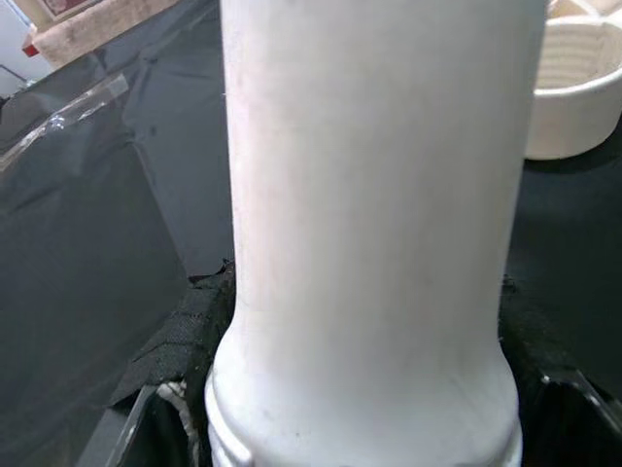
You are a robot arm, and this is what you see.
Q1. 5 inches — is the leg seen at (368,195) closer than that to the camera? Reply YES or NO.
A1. YES.

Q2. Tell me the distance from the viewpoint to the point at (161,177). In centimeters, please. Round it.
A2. 28 centimeters.

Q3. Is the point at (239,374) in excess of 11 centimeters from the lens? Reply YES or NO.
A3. NO.

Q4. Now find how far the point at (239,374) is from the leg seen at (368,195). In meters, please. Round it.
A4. 0.03 meters.

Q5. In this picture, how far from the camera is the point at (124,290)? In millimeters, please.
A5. 213 millimeters.

